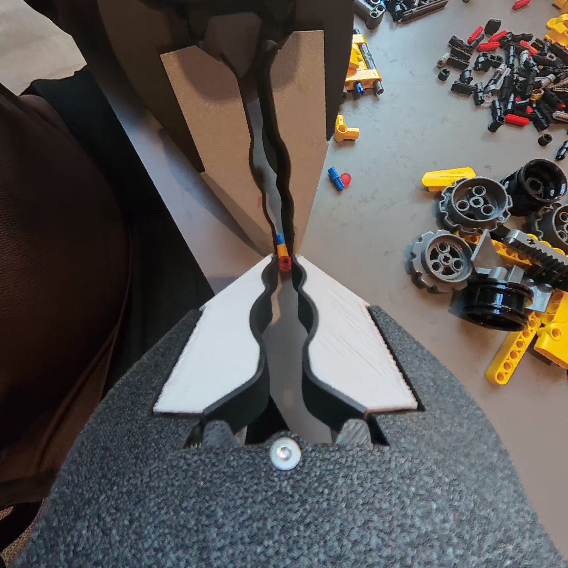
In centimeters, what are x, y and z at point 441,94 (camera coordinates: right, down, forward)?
(11.9, -14.2, 19.7)

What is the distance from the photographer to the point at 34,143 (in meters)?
0.182

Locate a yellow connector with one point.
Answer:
(282, 251)

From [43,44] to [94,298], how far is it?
1.383 m

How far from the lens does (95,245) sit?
210 mm

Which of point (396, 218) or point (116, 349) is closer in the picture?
point (396, 218)

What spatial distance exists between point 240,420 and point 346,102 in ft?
0.704

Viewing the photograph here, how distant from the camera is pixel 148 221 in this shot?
0.862ft

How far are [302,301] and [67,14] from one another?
0.784 feet

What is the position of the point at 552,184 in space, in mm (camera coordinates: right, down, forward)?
(175, -64, 169)

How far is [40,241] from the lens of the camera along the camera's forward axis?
0.550 ft

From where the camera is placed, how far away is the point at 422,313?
0.164m

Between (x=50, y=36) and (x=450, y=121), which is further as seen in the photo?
(x=50, y=36)

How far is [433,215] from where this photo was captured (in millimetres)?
177

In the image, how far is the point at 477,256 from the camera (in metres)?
0.151

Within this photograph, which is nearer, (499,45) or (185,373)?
(185,373)

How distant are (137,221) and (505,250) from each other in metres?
0.302

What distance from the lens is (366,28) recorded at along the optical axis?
20.6cm
